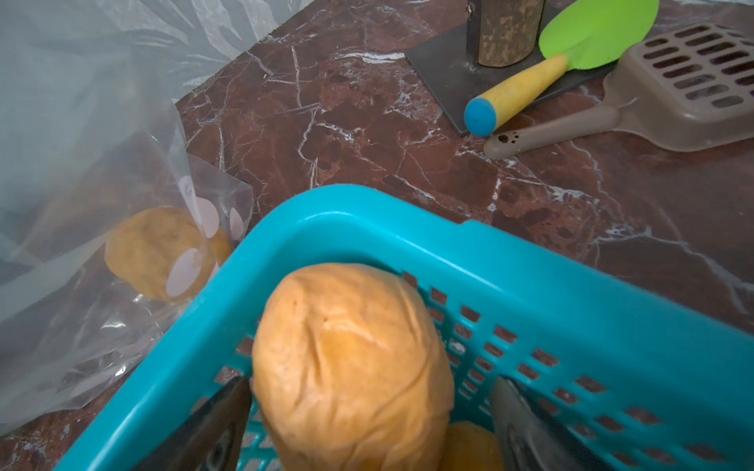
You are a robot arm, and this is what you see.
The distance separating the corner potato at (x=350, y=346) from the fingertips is 3.4 centimetres.
